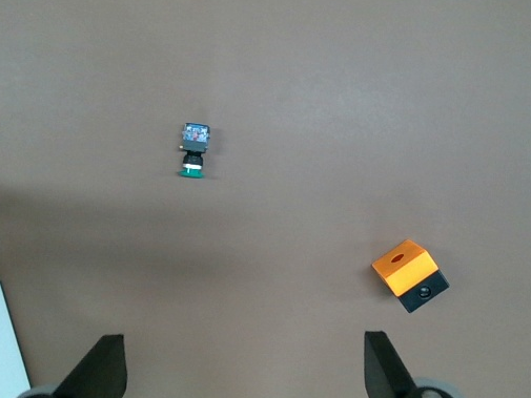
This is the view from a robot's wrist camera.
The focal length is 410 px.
From the image, the width of the orange block is estimated at 2.8 inches.
From the viewpoint of this photo, the orange block is 22.5 inches away.
